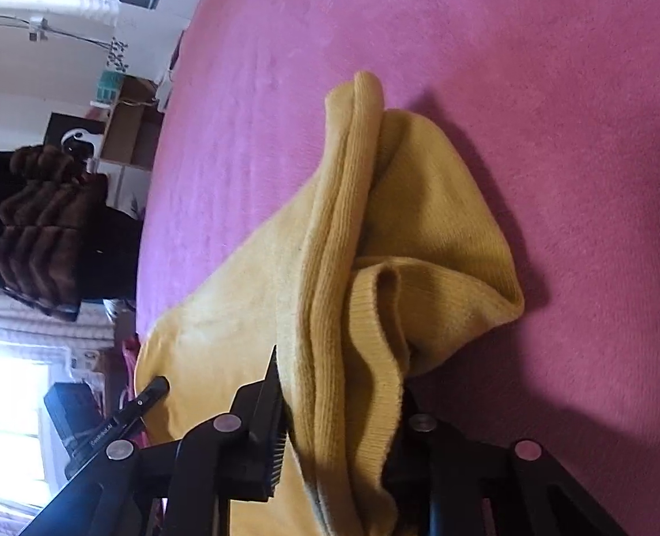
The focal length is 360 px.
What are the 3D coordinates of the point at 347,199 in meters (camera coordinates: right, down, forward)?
(0.005, -0.019, 0.099)

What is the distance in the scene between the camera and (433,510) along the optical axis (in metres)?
0.05

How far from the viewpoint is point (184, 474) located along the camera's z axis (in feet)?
0.19

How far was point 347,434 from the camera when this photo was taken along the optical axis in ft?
0.26

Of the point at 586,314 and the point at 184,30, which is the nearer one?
the point at 586,314

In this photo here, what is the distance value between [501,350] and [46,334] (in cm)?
207.8

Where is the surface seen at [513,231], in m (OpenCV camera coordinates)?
(0.060, -0.011, 0.104)

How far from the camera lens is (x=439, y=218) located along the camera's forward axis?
4.17 inches

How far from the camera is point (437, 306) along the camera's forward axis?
9.5cm

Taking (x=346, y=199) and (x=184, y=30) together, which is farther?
(x=184, y=30)

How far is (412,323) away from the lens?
0.10 meters

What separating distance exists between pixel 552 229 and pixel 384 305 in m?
0.06

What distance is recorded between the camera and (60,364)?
1528 millimetres

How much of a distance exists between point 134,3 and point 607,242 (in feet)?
6.61

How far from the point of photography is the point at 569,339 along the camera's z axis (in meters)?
0.09

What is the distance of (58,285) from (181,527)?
3.680ft

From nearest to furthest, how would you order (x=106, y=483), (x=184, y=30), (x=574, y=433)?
(x=106, y=483) → (x=574, y=433) → (x=184, y=30)

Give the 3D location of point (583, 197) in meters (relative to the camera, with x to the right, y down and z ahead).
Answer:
(0.076, -0.021, 0.085)

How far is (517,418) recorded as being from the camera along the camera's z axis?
3.65 inches

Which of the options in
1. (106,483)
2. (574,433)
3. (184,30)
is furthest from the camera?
(184,30)

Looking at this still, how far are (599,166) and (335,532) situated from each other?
12.6 cm

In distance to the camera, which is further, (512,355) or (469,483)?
(512,355)
